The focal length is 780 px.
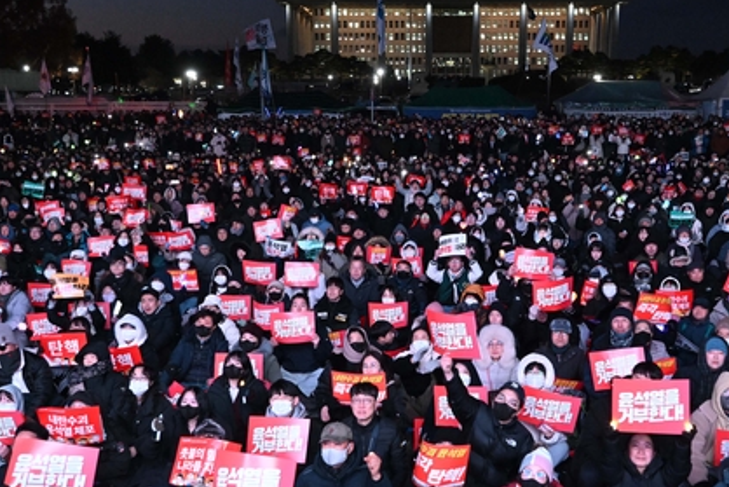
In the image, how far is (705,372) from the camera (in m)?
5.69

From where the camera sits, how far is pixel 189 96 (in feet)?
204

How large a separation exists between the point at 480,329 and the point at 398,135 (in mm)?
19461

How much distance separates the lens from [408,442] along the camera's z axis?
5217 millimetres

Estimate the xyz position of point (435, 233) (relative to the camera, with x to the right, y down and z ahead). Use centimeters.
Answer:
(101, -14, 1106)

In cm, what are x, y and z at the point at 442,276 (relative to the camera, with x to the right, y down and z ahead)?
(92, 39, 923)

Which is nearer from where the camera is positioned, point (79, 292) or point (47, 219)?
point (79, 292)

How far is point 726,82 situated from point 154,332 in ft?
102

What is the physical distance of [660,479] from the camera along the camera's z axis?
4295mm

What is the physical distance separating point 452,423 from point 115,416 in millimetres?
2402

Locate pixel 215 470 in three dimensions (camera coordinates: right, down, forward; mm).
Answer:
(-862, 1317, 4548)

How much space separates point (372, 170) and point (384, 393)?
11810 mm

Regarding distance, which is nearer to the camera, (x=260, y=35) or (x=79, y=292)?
(x=79, y=292)

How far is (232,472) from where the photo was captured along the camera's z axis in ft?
14.0

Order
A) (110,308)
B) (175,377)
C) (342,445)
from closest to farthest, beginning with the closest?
(342,445) → (175,377) → (110,308)

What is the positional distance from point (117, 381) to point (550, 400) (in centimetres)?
328

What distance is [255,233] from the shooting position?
1095 cm

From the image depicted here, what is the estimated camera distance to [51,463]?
4.38 metres

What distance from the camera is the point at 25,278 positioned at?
10.1 metres

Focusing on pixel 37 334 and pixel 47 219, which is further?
pixel 47 219

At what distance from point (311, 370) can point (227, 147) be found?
19145 mm

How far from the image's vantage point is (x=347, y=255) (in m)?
9.79

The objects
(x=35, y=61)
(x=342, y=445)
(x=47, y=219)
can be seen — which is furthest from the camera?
(x=35, y=61)
